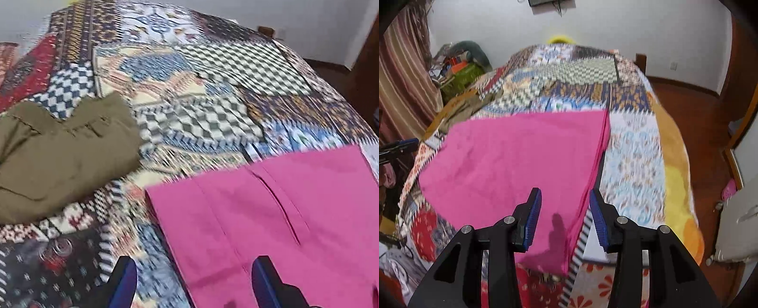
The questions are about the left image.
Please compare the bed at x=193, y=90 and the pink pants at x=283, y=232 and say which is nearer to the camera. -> The pink pants is closest.
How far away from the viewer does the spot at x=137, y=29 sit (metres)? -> About 0.578 metres from the camera.
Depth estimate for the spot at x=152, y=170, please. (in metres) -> 0.267 metres from the camera.
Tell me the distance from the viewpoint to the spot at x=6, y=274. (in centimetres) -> 20.5 centimetres, roughly.
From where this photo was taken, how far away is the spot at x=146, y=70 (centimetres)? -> About 44.4 centimetres from the camera.
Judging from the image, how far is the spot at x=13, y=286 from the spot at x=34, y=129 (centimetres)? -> Around 21.3 centimetres.
